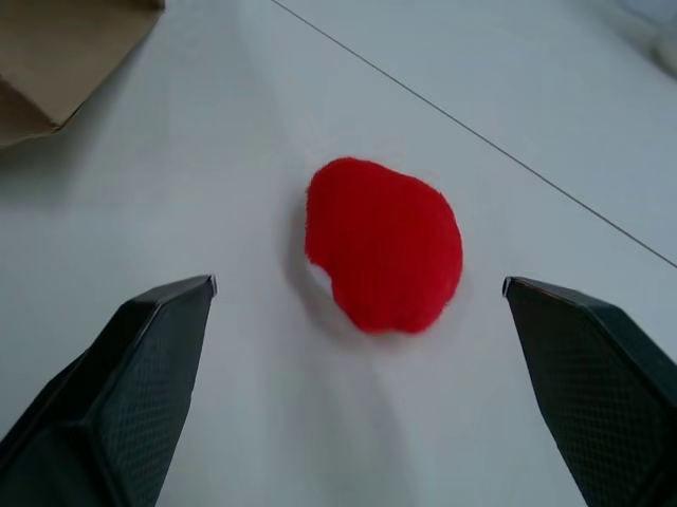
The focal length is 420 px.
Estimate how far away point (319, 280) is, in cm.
18.0
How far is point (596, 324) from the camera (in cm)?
6.7
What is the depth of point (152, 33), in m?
0.235
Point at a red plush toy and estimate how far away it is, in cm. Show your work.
Location: (386, 245)
Opposite edges: (305, 242), (462, 250)
Span in pixels = sqrt((462 - 305)^2 + (250 - 242)^2) = 157 px
Actual span: about 6.3 cm
Depth = focal length * actual span / span in pixels = 420 * 6.3 / 157 = 16.9 cm
